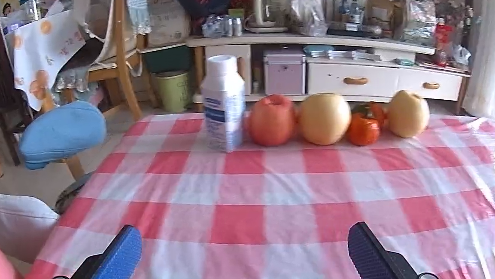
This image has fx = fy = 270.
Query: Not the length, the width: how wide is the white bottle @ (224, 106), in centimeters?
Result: 5.9 centimeters
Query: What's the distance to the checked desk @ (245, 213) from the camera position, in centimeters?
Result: 29.0 centimeters
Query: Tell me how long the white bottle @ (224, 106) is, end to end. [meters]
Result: 0.139 meters
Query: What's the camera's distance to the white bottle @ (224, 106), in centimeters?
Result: 35.2 centimeters
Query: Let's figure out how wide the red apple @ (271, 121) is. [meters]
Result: 0.074 meters
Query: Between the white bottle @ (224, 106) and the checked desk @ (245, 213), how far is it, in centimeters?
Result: 14.7 centimeters
